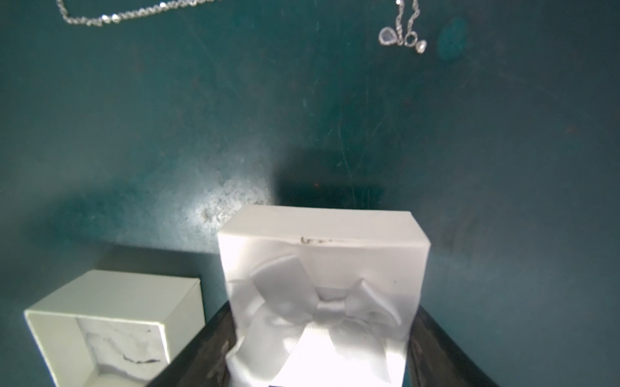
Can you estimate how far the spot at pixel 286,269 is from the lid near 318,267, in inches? A straight line from the lid near 318,267 to the spot at pixel 286,269 would be 0.4 inches long.
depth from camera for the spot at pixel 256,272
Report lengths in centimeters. The distance between the lens and the spot at pixel 256,272 is 7.1 centimeters.
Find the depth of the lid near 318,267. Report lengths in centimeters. The depth of the lid near 318,267 is 7.1 centimeters.
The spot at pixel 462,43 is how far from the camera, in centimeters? The spot at pixel 462,43 sits 9.1 centimeters from the camera.
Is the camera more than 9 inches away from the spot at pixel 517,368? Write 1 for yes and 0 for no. 0
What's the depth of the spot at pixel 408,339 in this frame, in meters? The spot at pixel 408,339 appears at a camera distance of 0.079 meters.
